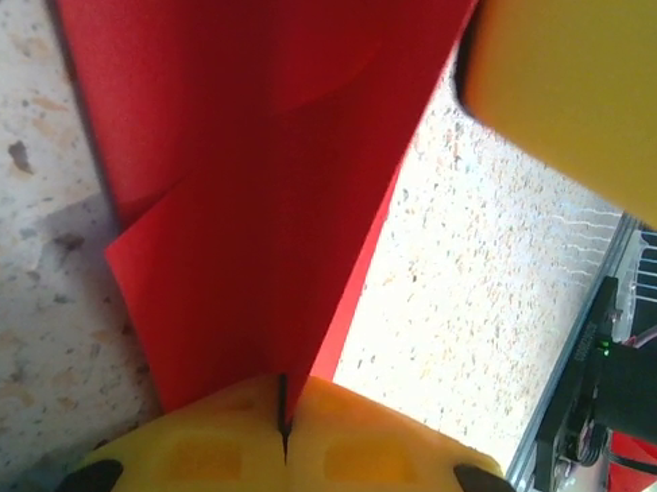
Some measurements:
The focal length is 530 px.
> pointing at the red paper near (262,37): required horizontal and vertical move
To point right at the red paper near (262,37), I need to shift 4 millimeters to the left and 61 millimeters up.
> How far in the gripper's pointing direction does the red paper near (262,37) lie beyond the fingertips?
In the pointing direction, the distance still to close between the jaws and the red paper near (262,37) is 11 millimeters.
